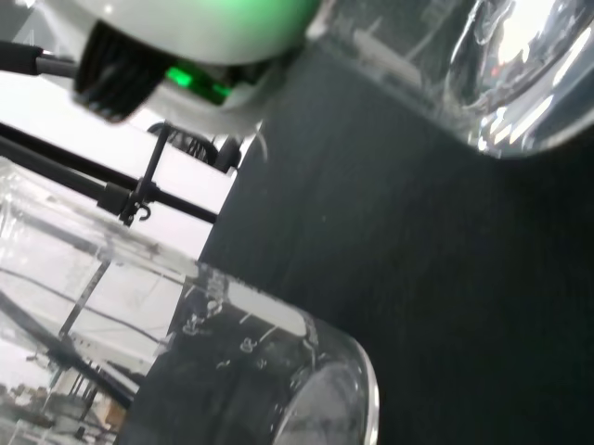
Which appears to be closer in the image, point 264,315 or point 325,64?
point 264,315

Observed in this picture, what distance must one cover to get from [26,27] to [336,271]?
4.88 m

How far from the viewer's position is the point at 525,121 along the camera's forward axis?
0.12 m

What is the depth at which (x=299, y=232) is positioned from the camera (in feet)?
0.83

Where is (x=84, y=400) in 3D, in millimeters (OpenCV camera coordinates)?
(-39, 33, 105)

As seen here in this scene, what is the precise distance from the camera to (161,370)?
11.1 cm

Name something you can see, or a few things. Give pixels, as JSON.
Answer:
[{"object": "clear glass beaker", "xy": [242, 344]}]

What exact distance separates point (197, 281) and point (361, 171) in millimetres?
109

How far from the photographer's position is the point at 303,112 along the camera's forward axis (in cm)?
37.5

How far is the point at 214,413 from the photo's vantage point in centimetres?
11.3

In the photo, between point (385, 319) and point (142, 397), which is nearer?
point (142, 397)

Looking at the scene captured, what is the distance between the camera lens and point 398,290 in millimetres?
147

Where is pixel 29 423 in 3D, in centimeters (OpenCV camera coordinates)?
(-4.7, 3.5, 10.0)

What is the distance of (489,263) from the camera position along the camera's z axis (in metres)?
0.12

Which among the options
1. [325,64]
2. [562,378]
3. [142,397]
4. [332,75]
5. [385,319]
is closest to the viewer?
[562,378]

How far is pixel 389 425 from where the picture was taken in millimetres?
122

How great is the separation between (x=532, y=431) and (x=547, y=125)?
61mm
